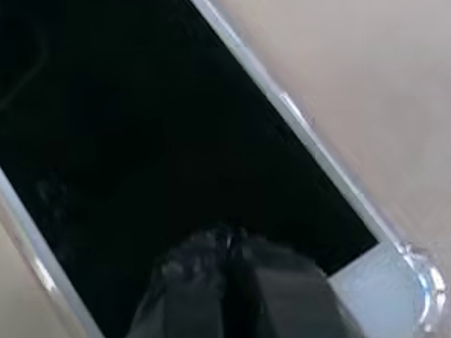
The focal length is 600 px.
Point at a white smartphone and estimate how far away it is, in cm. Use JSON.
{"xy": [66, 35], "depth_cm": 12.1}
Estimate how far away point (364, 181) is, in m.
0.114
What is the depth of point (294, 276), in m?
0.079
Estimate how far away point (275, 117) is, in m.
0.115
